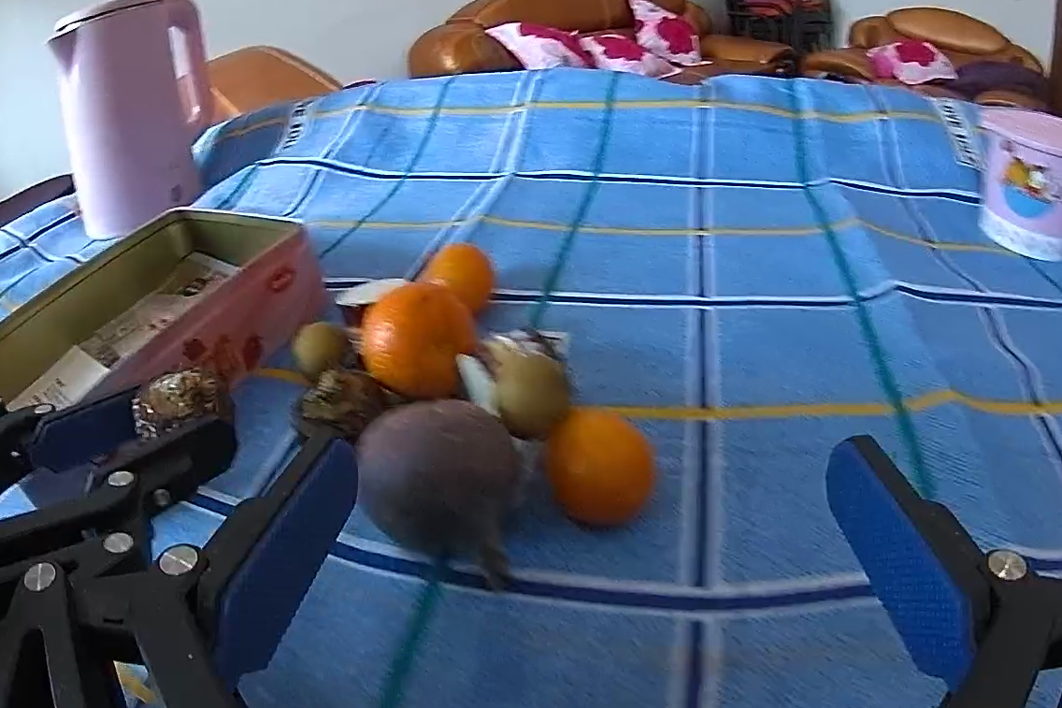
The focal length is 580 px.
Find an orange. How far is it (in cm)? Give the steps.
Location: (600, 462)
Endpoints: (546, 466), (654, 466)
Size in pixels = 654 - 546 = 108 px
Actual size ≈ 3.3 cm
Depth = focal length * actual size / size in pixels = 580 * 3.3 / 108 = 17.7 cm
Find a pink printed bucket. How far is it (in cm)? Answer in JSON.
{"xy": [1041, 175], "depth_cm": 28.0}
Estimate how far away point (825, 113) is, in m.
0.437
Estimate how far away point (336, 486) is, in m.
0.099
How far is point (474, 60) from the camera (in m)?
2.343
